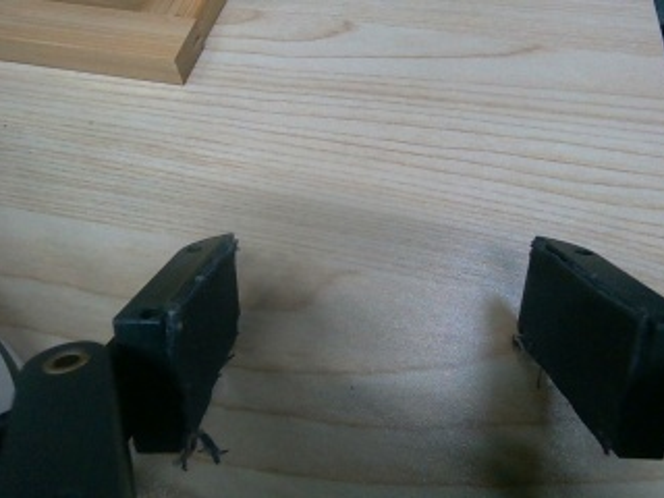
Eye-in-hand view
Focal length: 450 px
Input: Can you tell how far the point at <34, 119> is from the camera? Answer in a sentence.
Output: From the lens, the point at <34, 119> is about 138 mm away.
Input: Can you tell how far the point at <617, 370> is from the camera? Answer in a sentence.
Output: From the lens, the point at <617, 370> is about 65 mm away.
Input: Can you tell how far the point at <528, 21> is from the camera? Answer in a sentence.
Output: From the lens, the point at <528, 21> is about 160 mm away.
